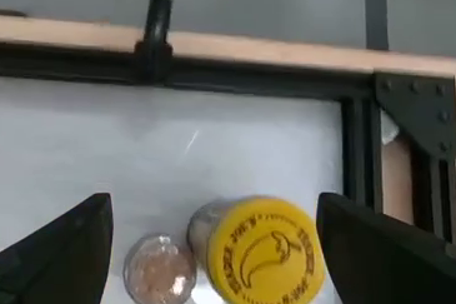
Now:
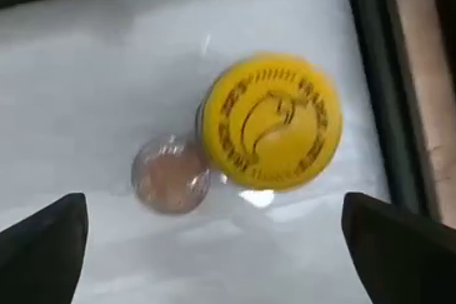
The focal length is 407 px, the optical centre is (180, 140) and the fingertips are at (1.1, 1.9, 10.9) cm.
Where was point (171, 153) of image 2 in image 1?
[167, 254]
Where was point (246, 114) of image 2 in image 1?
[250, 245]
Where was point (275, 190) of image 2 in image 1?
out of view
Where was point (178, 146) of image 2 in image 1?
[173, 249]
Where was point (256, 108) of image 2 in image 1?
[260, 242]
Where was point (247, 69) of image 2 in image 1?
[259, 208]
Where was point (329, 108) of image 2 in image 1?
[316, 259]
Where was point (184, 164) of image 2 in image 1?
[175, 267]
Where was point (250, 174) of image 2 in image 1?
[240, 297]
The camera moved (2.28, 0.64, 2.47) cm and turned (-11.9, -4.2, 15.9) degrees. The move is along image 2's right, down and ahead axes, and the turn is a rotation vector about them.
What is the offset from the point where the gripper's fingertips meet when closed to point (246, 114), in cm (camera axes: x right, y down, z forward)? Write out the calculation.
In image 1: (250, 245)
Lens distortion: small
Corrected for the turn = (250, 245) rotated by (11.9, 4.2, -15.9) degrees = (293, 133)
Shift in x = 293 - 246 = 47 px
Pixels from centre = 293 - 180 = 113 px
Depth = (focal length * move right - pixels from centre * move ahead) / shift = (407 * 2.28 - 113 * 2.47) / 47 = (927.96 - 279.11) / 47 = 648.85 / 47 = 13.8 cm
Right of the camera = (x - centre x) * depth / focal length = (246 - 180) * 13.8 / 407 = 2.2 cm
Down from the camera = (y - centre y) * depth / focal length = (114 - 140) * 13.8 / 407 = -0.9 cm
From the fingertips = (right, down, depth) - fingertips = (2.2, -0.9, 13.8) - (1.1, 1.9, 10.9) = (1.1, -2.8, 2.9) cm
Between the fingers? no
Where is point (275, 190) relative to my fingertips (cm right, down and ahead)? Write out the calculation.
In image 1: out of view, so can't triangulate
Estimated depth ~ 14.3 cm
Right of the camera = (x - centre x) * depth / focal length = (275 - 180) * 14.3 / 407 = 3.3 cm
Down from the camera = (y - centre y) * depth / focal length = (190 - 140) * 14.3 / 407 = 1.8 cm
From the fingertips = (right, down, depth) - fingertips = (3.3, 1.8, 14.3) - (1.1, 1.9, 10.9) = (2.2, -0.1, 3.4) cm
Between the fingers? no
